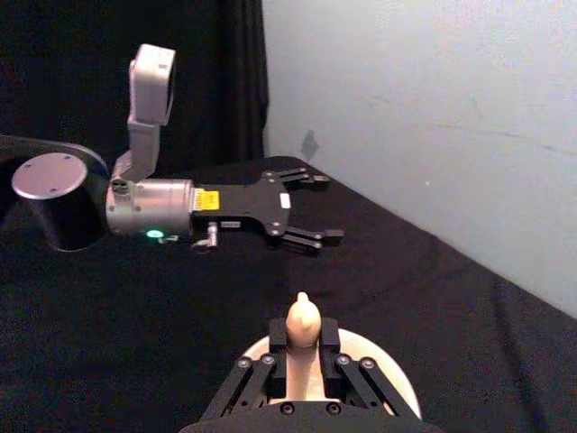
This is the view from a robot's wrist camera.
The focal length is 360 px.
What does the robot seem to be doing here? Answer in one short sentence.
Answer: The gripper seems to be holding a pale, knobbed object over a round, light-coloured dish or plate.
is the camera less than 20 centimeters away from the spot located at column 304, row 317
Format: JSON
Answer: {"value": true}
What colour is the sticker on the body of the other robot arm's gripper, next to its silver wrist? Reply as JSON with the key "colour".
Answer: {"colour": "yellow"}
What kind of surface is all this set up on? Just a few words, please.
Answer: A surface covered in black cloth
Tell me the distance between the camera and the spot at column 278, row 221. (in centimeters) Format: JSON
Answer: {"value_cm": 34.3}
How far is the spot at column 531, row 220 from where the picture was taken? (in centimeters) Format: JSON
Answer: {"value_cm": 42.5}
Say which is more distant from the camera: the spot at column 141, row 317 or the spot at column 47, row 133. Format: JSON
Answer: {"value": "spot at column 47, row 133"}
